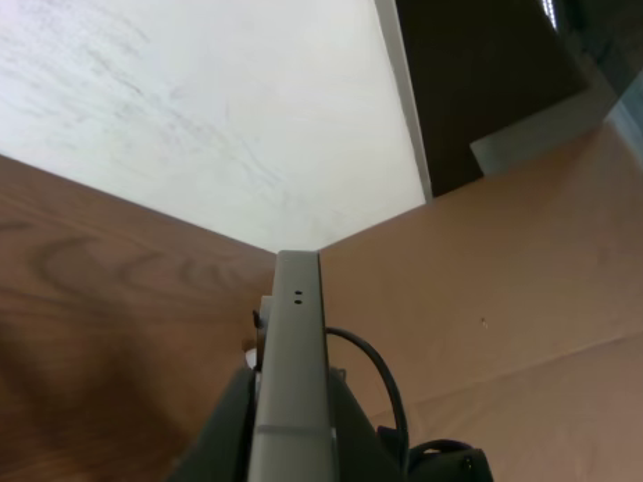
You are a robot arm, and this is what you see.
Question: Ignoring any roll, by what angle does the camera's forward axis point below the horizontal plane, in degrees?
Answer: ~11 degrees

